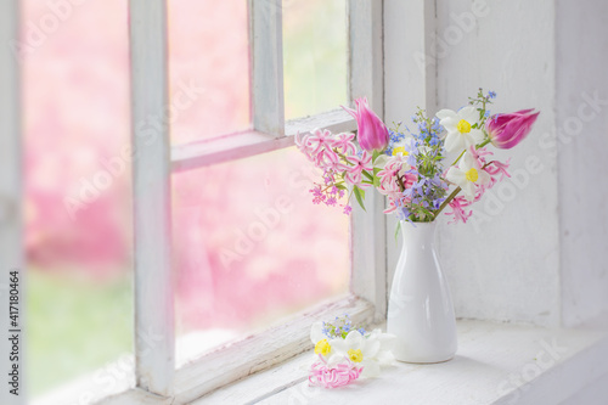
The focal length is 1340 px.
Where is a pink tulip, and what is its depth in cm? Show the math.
Location: (369, 127)
Endpoints: (355, 100), (381, 150)
Size in pixels = sqrt((381 - 355)^2 + (150 - 100)^2) = 56 px
Actual size: about 6.1 cm
Depth = focal length * actual size / size in pixels = 1340 * 6.1 / 56 = 146.0 cm
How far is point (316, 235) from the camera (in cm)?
162.6
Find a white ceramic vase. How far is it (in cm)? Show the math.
Location: (421, 301)
Endpoints: (416, 223), (424, 361)
Size in pixels = sqrt((424 - 416)^2 + (361 - 223)^2) = 138 px
Actual size: about 15.6 cm
Depth = focal length * actual size / size in pixels = 1340 * 15.6 / 138 = 151.5 cm
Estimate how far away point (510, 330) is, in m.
1.67
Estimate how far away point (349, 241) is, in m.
1.69
